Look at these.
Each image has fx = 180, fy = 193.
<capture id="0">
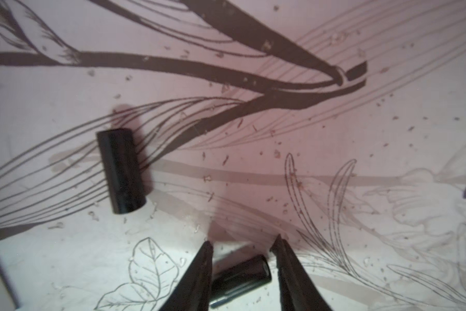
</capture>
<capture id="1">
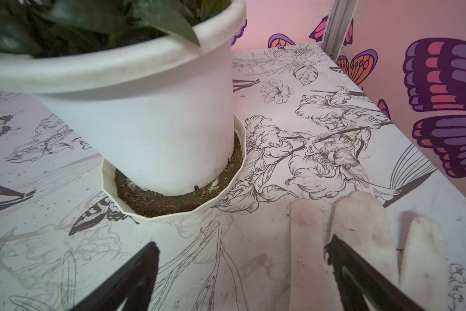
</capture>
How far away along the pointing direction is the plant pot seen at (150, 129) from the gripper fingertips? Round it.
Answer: 0.04m
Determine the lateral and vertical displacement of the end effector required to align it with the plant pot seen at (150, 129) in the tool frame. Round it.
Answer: 0.06m to the left / 0.05m up
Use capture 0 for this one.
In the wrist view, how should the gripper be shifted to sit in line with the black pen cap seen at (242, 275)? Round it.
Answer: 0.00m to the right / 0.01m down
